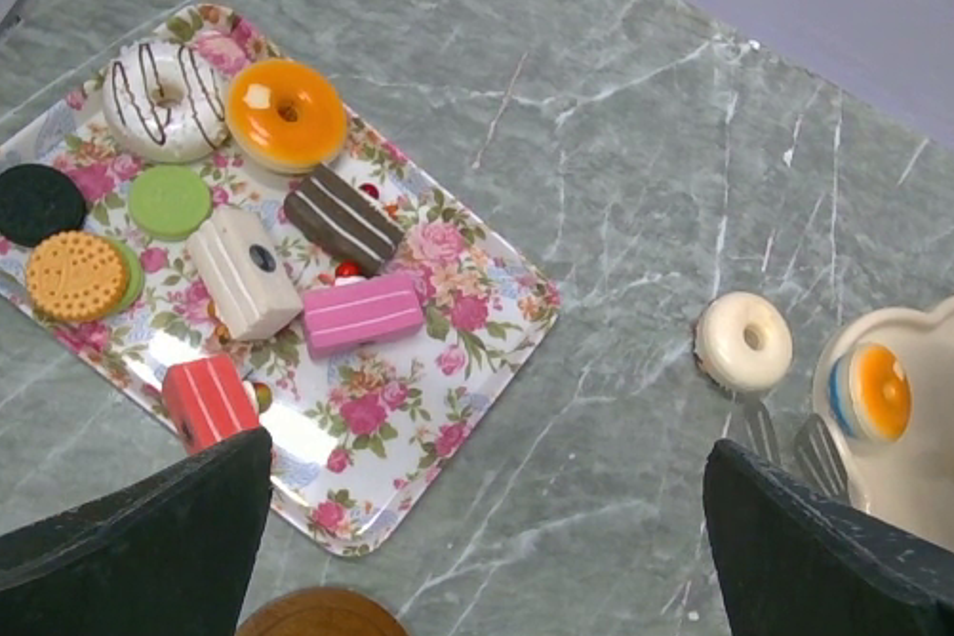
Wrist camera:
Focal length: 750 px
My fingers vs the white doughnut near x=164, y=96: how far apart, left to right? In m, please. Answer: Roughly 0.197 metres left.
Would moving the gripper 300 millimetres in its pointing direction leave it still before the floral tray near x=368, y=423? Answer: No.
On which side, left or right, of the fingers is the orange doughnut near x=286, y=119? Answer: Left for the orange doughnut near x=286, y=119.
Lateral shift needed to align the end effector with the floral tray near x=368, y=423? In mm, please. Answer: Looks like 82 millimetres left.
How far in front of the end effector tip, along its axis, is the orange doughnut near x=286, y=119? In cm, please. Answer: It's 30.4 centimetres.
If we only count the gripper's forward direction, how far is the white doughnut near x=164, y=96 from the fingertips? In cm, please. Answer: 29.9 centimetres in the pointing direction.
